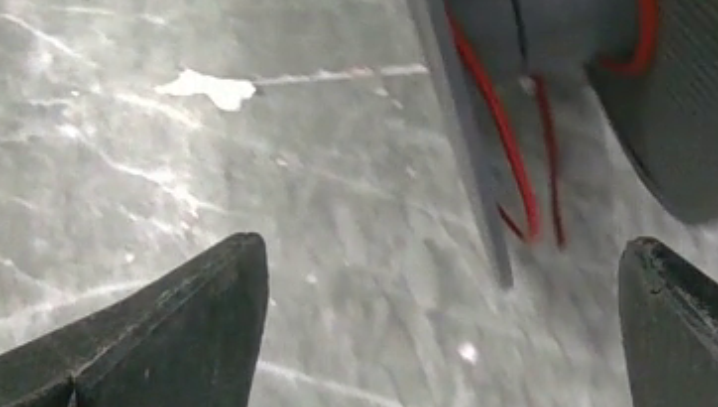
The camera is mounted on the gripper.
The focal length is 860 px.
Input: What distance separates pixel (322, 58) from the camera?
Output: ~36.7 centimeters
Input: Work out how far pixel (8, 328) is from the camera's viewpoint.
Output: ~36.7 centimeters
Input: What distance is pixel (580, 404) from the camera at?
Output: ~32.7 centimeters
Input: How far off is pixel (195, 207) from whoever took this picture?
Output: ~36.4 centimeters
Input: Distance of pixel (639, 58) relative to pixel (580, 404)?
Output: ~15.3 centimeters
